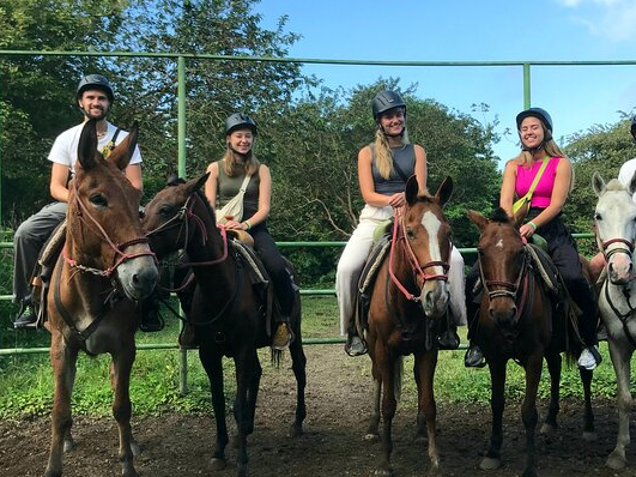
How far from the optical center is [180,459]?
491 cm

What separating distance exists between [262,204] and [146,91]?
4.09 meters

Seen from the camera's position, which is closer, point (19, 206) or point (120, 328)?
point (120, 328)

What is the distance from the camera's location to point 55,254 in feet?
14.4

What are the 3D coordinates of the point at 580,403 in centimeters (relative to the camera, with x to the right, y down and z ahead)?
(294, 185, 622)

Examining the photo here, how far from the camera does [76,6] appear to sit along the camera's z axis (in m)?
17.2

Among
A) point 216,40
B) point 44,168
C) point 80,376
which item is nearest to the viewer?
point 80,376

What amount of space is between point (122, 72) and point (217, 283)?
5091 millimetres

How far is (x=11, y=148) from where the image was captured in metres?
9.01

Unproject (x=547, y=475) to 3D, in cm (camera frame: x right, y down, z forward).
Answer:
(177, 183, 430)

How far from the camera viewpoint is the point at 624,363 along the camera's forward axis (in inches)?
181

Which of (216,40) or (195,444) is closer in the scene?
(195,444)

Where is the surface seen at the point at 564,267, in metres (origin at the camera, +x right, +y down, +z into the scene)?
(2.05, 0.24, 4.62)

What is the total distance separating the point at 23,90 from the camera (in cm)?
1077

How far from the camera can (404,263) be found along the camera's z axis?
410 centimetres

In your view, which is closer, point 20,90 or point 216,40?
point 20,90

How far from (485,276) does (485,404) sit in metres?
2.74

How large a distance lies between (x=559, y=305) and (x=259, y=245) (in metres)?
2.56

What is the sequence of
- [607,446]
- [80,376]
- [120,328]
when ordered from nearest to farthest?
[120,328]
[607,446]
[80,376]

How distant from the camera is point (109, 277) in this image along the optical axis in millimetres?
3785

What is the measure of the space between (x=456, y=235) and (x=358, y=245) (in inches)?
112

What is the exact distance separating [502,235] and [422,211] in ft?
2.22

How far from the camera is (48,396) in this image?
21.1ft
